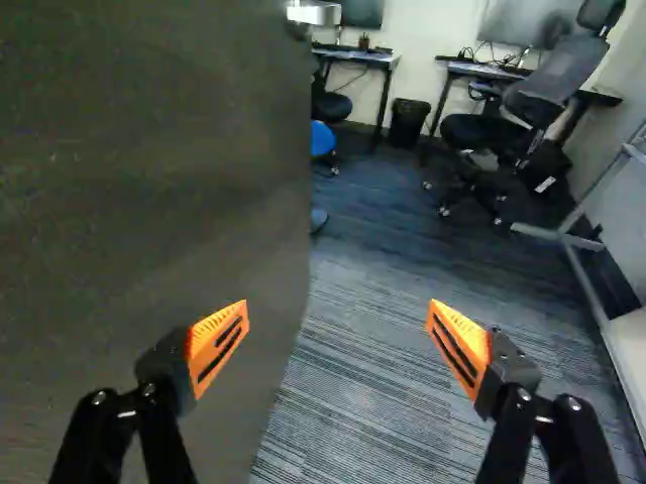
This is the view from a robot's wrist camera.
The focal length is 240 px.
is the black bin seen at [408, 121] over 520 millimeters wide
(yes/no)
no
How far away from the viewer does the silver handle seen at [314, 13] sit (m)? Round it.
around 0.35 meters
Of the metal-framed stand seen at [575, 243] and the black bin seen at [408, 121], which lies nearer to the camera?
the metal-framed stand
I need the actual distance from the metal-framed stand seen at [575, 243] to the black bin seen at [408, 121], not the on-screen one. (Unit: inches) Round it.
around 68 inches
